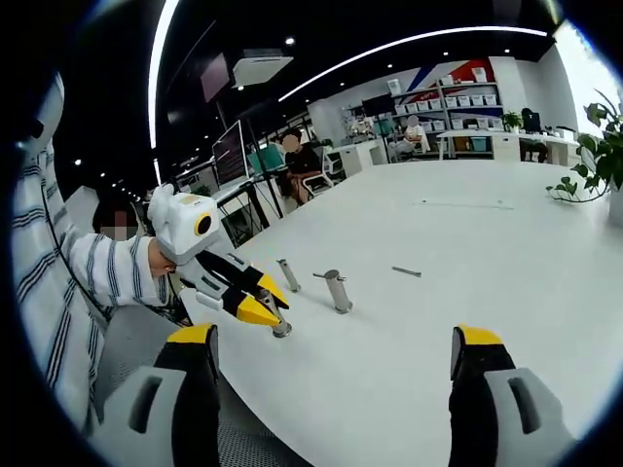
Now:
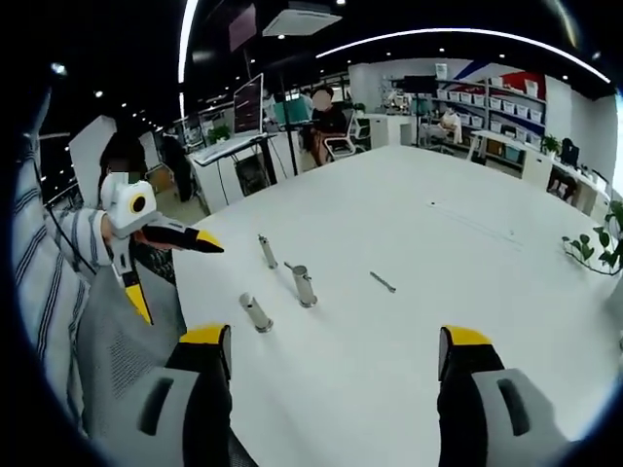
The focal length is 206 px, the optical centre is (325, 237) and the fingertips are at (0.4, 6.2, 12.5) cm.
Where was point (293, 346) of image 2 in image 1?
[344, 351]
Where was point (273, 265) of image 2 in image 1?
[296, 288]
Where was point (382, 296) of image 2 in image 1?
[410, 284]
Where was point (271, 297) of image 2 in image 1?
[307, 313]
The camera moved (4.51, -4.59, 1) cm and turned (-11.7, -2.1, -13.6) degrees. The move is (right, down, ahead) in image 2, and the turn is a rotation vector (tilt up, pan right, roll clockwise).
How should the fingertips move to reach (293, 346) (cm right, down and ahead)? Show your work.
Match in image 1: (344, 351)
Lens distortion: significant, but it mostly cancels in the depth
Without the rotation = (344, 351) rotated by (11.7, 2.1, 13.6) degrees = (329, 303)
Disparity in y = 303 - 346 = -43 px
Pixels from centre = 303 - 237 = 66 px
Depth = (focal length * move down - pixels from centre * move ahead) / disparity = (206 * (-4.59) - 66 * 1) / (-43) = (-945.54 - 66) / (-43) = -1011.54 / (-43) = 23.5 cm
Right of the camera ~ -4.0 cm
Down from the camera ~ 14.0 cm
From the fingertips = (right, down, depth) - fingertips = (-4.0, 14.0, 23.5) - (0.4, 6.2, 12.5) = (-4.4, 7.8, 11.0) cm
Between the fingers? no
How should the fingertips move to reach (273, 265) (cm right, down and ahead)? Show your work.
Match in image 1: (296, 288)
Lens distortion: small
Without the rotation = (296, 288) rotated by (11.7, 2.1, 13.6) degrees = (298, 238)
Disparity in y = 238 - 265 = -27 px
Pixels from centre = 238 - 237 = 1 px
Depth = (focal length * move down - pixels from centre * move ahead) / disparity = (206 * (-4.59) - 1 * 1) / (-27) = (-945.54 - 1) / (-27) = -946.54 / (-27) = 35.1 cm
Right of the camera ~ -9.1 cm
Down from the camera ~ 4.8 cm
From the fingertips = (right, down, depth) - fingertips = (-9.1, 4.8, 35.1) - (0.4, 6.2, 12.5) = (-9.5, -1.4, 22.6) cm
Between the fingers? no
